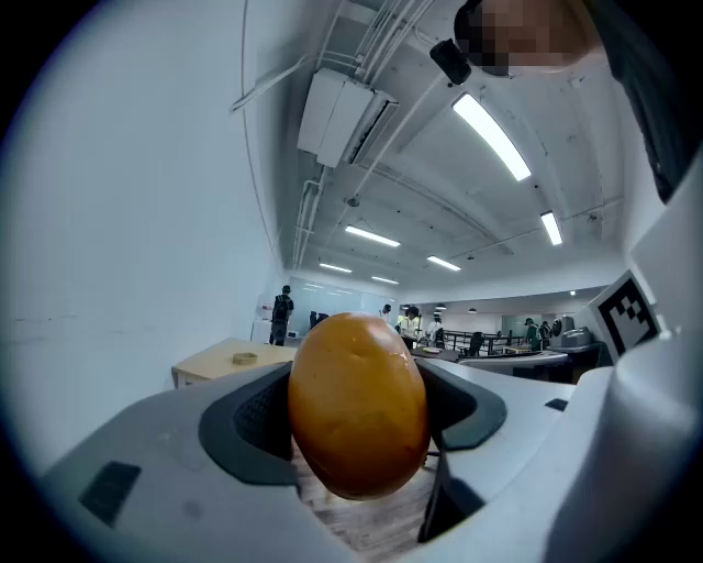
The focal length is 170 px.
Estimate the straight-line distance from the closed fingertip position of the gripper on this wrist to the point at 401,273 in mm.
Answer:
6336

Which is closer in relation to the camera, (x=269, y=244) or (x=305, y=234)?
(x=269, y=244)

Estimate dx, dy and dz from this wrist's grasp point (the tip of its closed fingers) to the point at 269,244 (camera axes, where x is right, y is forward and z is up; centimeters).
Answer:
(-132.5, 230.7, 62.7)

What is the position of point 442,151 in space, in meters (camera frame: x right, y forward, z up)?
(1.133, 1.650, 1.663)

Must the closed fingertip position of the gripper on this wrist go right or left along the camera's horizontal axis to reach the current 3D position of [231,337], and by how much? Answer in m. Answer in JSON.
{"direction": "left", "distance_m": 1.265}

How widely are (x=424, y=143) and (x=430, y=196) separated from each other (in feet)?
3.125

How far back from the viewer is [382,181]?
2.567m

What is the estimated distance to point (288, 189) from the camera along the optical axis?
2.563m

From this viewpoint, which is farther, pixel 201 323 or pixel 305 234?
pixel 305 234

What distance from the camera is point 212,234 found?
30.20 inches

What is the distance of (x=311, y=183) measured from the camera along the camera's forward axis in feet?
6.336

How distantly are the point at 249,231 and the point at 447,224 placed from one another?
374.3 cm

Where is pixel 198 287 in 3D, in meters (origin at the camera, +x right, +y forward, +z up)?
(-0.869, 0.729, -0.036)

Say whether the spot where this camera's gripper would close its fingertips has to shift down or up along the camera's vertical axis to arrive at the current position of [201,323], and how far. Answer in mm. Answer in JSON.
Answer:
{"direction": "down", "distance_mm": 217}

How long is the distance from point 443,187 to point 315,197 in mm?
1958

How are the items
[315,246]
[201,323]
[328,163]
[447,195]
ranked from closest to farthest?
[201,323], [328,163], [447,195], [315,246]

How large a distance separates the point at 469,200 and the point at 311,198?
2584 mm

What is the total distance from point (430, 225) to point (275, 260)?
3.544 meters

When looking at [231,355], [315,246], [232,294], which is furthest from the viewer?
[315,246]

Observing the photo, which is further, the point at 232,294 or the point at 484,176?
the point at 484,176

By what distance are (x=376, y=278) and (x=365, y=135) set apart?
4906 millimetres

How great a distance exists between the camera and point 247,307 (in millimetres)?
1918

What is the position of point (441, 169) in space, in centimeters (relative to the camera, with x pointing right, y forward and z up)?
(123.9, 193.2, 157.7)

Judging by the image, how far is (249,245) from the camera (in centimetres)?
152.0

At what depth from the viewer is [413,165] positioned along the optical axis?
1.975 m

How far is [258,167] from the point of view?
107.0 centimetres

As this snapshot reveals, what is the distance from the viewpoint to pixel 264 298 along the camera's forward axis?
8.283ft
